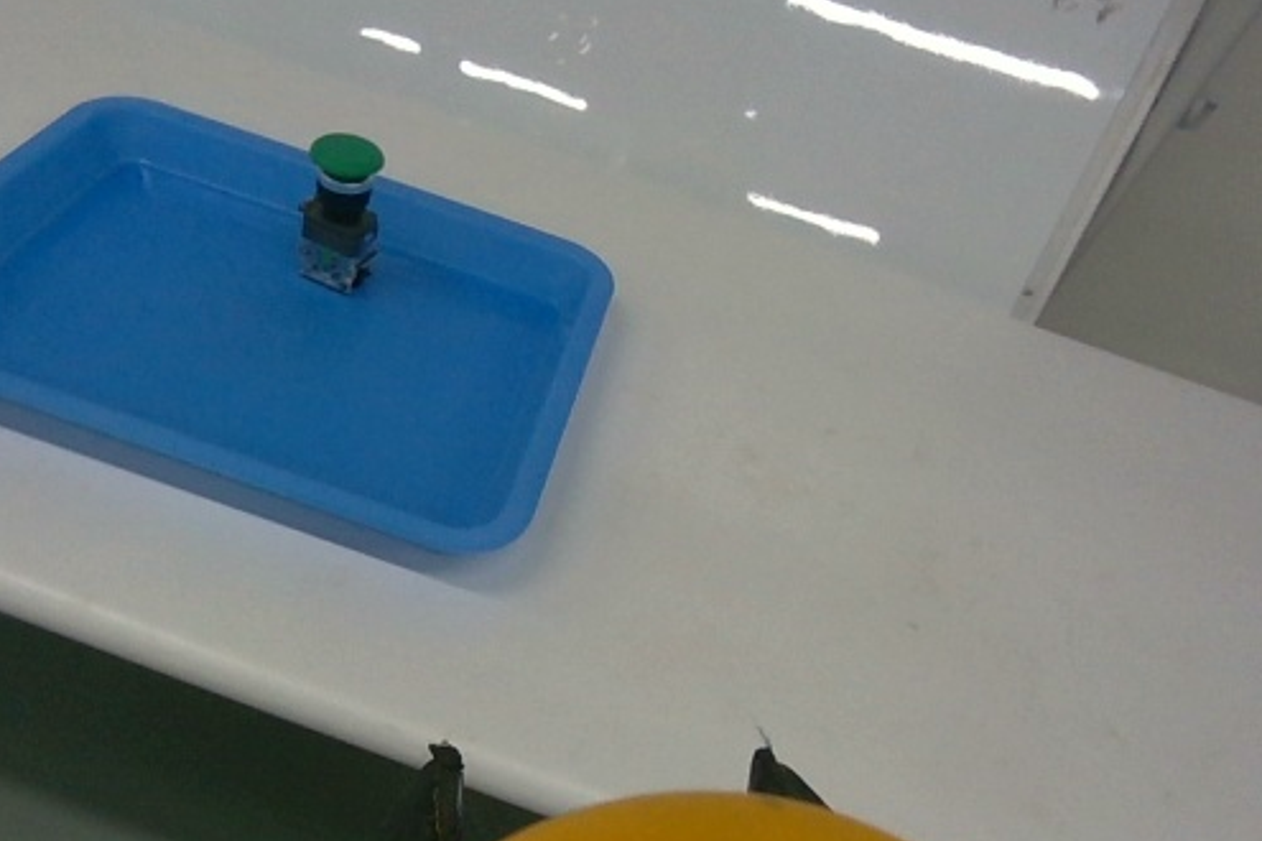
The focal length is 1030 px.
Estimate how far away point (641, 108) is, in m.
0.720
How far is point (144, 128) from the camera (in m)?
0.593
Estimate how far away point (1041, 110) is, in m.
0.679
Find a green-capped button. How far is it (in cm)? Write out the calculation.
Position in the image: (342, 156)
Opposite edges: (312, 158), (383, 158)
Size in the image = 383 - 312 = 71 px
Actual size ≈ 3.5 cm
Depth = focal length × actual size / size in the image = 1030 × 3.5 / 71 = 50.8 cm
